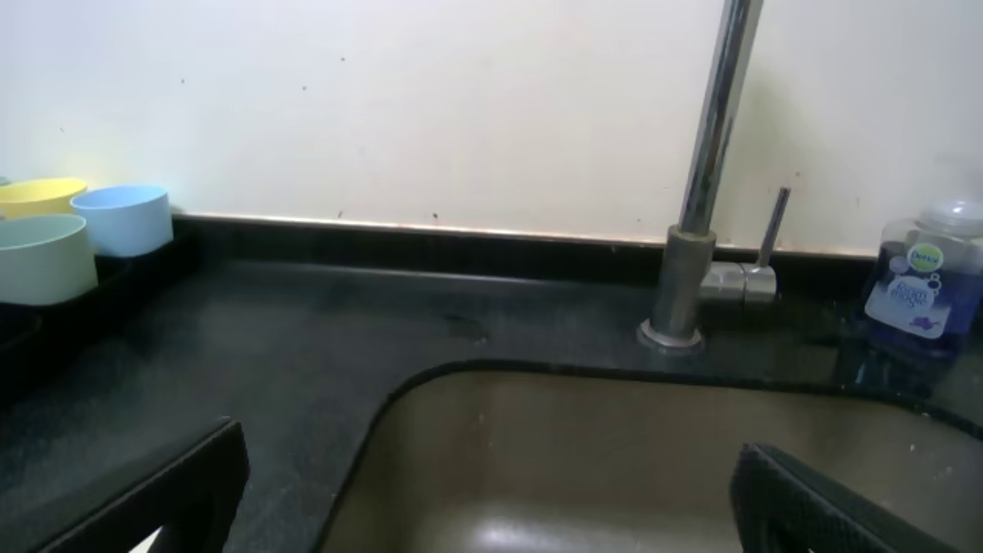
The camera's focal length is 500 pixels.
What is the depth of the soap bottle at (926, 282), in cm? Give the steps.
Real size: about 13.4 cm
Edge pixels: (906, 352), (951, 202)
Size in the image = sqrt((951 - 906)^2 + (352 - 202)^2) = 157 px
Depth = focal length * real size / size in the image = 500 * 13.4 / 157 = 42.7 cm
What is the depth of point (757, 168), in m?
0.484
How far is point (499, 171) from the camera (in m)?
0.500
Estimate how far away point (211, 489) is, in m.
0.085
